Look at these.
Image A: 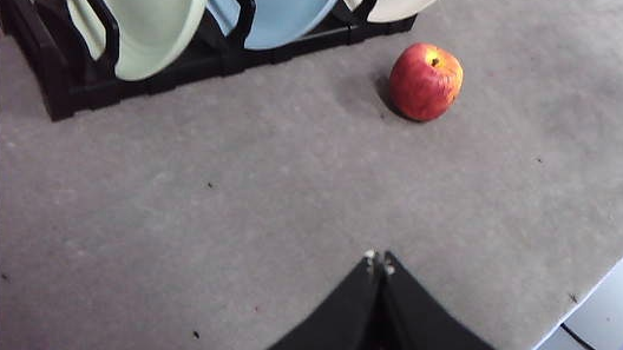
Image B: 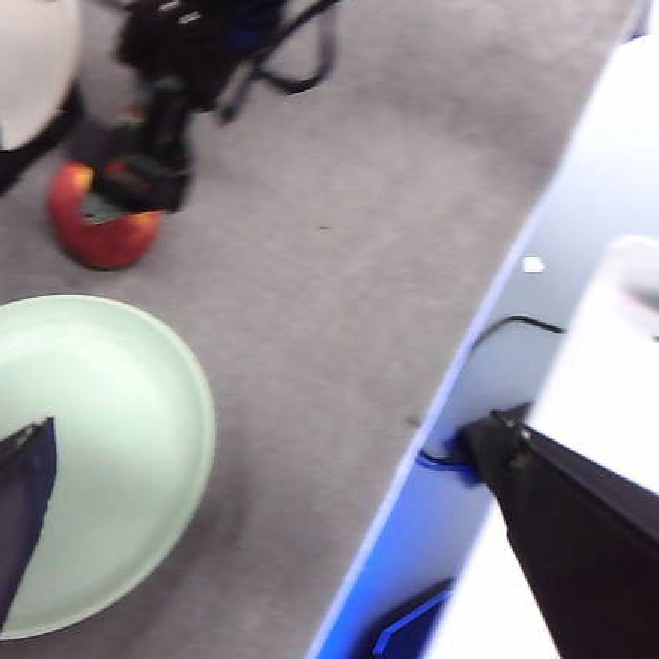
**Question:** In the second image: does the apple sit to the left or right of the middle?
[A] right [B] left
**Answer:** [B]

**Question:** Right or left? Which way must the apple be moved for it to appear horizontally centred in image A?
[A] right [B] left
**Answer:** [B]

